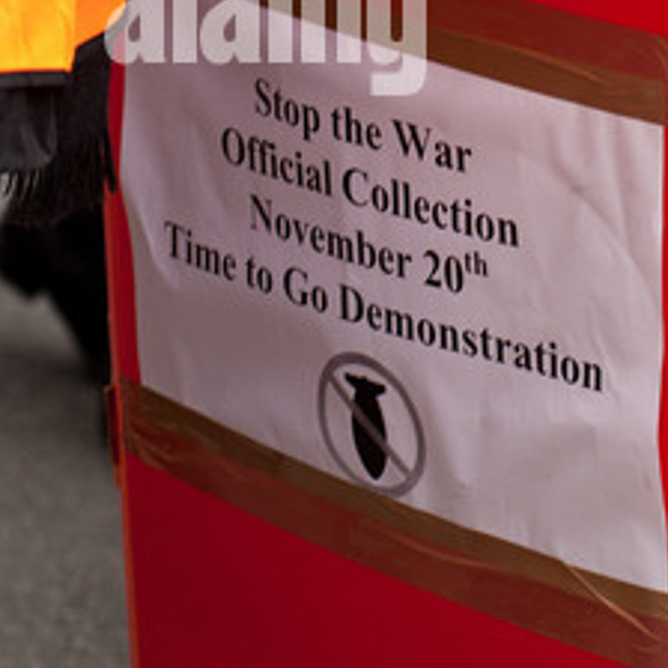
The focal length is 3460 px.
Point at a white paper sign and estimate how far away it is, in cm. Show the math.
Location: (416, 290)
Endpoints: (129, 117), (654, 439)
Size in the image = √((654 − 129)² + (439 − 117)²) = 616 px
True size ≈ 37.2 cm
Distance from the camera = focal length × true size / size in the image = 3460 × 37.2 / 616 = 208.9 cm
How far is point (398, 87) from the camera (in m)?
2.058
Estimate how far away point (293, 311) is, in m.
2.167
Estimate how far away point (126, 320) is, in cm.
231.1
